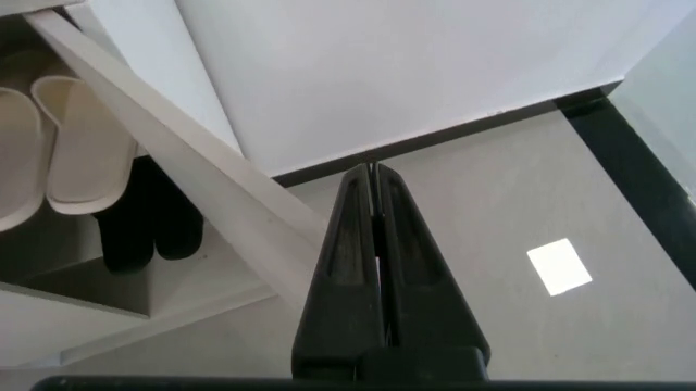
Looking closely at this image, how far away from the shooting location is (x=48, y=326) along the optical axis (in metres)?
0.577

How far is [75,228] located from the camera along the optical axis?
0.615 meters

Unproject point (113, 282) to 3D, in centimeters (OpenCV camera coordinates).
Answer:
(-51.0, 19.5, 77.4)

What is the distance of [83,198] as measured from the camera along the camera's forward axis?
35.5 cm

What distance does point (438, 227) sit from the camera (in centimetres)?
104.8

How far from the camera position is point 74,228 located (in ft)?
2.018

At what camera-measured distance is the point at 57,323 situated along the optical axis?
1.912ft

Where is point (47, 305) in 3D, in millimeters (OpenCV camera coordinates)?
(-424, 159, 500)

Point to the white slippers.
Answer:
(54, 141)

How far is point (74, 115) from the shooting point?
38.6 cm

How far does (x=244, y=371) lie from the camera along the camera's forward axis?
2.884ft
